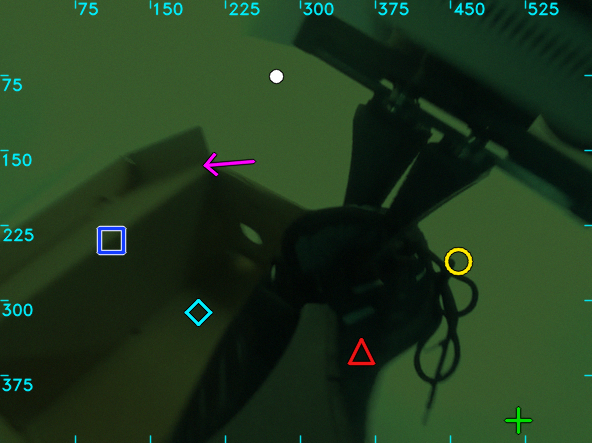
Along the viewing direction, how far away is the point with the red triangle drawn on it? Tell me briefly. 24.3 centimetres, roughly.
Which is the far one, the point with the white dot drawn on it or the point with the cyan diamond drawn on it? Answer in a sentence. the point with the white dot drawn on it
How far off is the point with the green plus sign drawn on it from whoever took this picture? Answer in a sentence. It's about 50.9 centimetres away.
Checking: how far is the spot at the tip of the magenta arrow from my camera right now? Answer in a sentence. That's 62.7 centimetres.
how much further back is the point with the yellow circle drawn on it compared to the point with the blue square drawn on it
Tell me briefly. Around 10.3 centimetres, I think.
